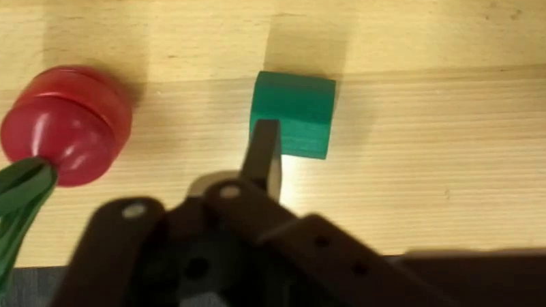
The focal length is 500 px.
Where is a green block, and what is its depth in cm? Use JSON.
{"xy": [298, 109], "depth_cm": 22.5}
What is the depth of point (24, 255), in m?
0.316
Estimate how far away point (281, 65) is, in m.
0.252
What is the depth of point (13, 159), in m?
0.217
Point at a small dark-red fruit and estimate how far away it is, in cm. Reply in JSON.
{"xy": [66, 126], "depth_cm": 21.4}
